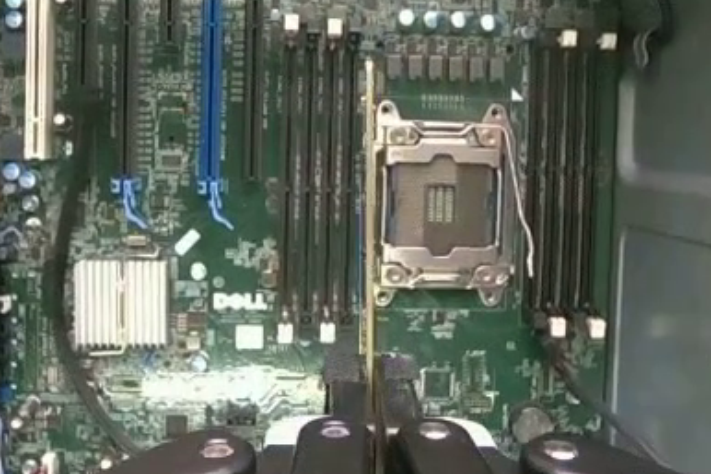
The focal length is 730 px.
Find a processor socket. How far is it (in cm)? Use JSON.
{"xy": [441, 205], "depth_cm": 36.6}
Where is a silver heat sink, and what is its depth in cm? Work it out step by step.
Position in the image: (120, 301)
Edges: (74, 301), (166, 301)
Apparent span = 166 − 74 = 92 px
Actual span ≈ 4.4 cm
Depth = focal length × actual span / apparent span = 730 × 4.4 / 92 = 34.9 cm
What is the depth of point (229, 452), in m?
0.100
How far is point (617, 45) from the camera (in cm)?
37.3
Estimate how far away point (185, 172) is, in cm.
36.0
